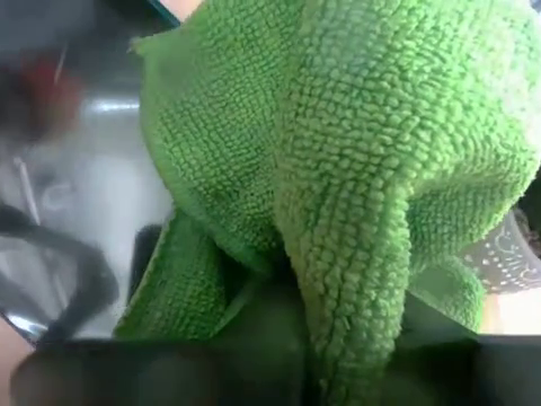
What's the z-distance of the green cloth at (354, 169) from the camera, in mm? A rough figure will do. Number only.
64
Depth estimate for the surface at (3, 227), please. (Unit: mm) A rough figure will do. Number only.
147
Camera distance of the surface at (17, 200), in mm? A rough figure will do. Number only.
152
